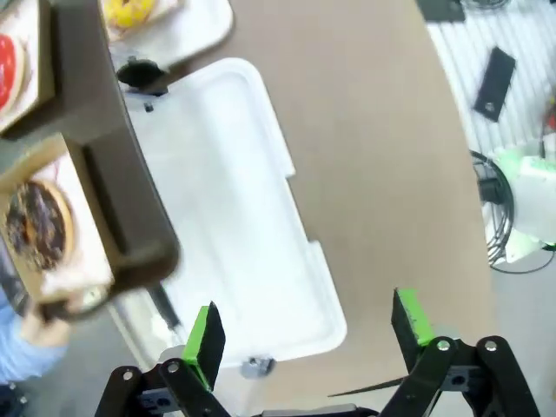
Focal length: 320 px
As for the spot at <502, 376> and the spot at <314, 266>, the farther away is the spot at <314, 266>.
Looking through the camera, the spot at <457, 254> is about 42.4 centimeters away.
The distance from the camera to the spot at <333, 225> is 44.1 centimeters.
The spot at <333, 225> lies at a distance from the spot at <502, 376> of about 37.5 centimeters.
